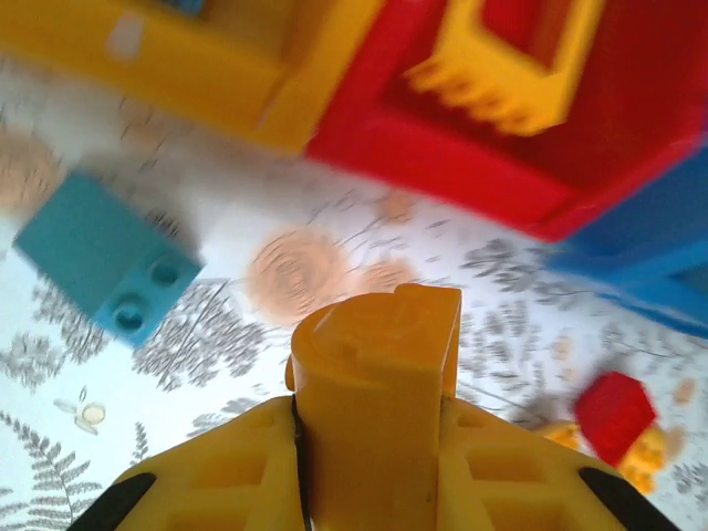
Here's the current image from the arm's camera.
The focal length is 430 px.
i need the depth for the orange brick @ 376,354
Roughly 67 mm.
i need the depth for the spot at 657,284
Roughly 181 mm.
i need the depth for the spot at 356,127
Roughly 136 mm.
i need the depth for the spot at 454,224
Roughly 206 mm.
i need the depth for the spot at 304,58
Roughly 117 mm.
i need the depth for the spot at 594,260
Roughly 179 mm.
